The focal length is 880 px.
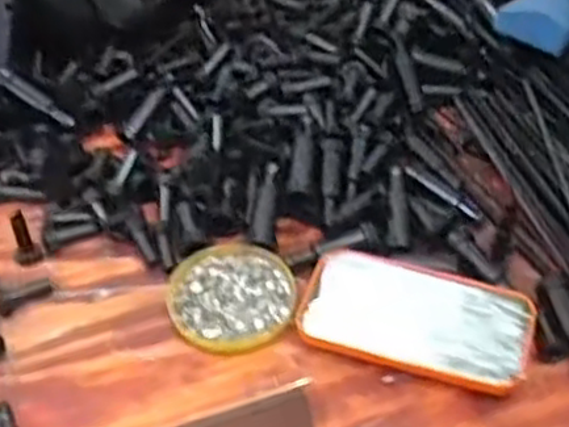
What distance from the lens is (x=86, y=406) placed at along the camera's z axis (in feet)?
1.763

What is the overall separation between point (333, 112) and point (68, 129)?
21.3 cm

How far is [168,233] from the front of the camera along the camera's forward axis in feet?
2.077

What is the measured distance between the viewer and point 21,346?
0.573 meters

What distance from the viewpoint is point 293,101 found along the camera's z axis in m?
0.697

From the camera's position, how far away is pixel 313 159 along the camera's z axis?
64.2cm

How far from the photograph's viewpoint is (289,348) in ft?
1.853

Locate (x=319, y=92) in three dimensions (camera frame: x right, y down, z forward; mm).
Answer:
(29, -96, 703)

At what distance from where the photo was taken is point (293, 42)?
28.56 inches

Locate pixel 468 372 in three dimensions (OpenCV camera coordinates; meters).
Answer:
(0.115, 0.099, 0.541)

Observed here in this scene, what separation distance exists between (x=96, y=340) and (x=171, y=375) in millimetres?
59

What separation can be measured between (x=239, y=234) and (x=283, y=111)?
0.379ft

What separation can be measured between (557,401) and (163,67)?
408 millimetres

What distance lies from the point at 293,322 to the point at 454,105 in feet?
0.839

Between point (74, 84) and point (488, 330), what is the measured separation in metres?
0.386

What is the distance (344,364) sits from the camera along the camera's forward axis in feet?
1.831

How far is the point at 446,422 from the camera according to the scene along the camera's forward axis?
528mm

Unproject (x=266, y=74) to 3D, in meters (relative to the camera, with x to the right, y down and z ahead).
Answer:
(-0.014, -0.109, 0.698)
